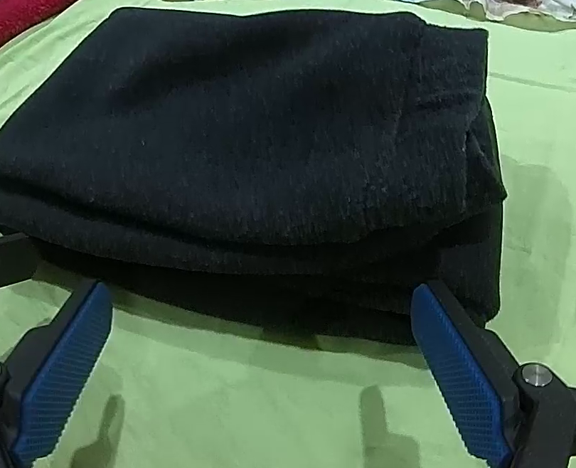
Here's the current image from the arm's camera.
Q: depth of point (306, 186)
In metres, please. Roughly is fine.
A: ~0.15 metres
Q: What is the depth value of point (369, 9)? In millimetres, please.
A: ~324 millimetres
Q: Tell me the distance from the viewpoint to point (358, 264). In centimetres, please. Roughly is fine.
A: ~15 centimetres
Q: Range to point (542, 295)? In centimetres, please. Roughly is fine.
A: ~16 centimetres
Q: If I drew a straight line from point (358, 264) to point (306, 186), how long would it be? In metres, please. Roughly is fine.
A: ~0.03 metres
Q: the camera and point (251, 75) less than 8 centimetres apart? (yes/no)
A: No
